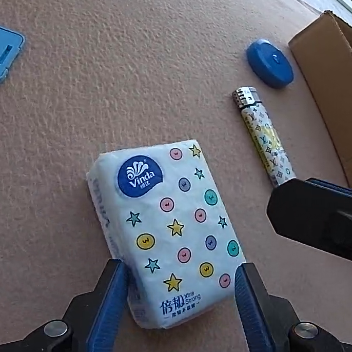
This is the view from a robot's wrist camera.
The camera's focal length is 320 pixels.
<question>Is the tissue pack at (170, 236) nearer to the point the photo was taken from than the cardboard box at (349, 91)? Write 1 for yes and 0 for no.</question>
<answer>1</answer>
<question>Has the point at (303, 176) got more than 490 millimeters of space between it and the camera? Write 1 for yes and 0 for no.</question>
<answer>0</answer>
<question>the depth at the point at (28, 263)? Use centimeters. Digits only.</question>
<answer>11.7</answer>
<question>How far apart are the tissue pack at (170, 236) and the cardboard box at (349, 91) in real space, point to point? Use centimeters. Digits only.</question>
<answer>24.3</answer>
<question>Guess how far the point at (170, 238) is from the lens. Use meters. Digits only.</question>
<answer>0.126</answer>
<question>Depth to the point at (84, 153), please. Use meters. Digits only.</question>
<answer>0.149</answer>
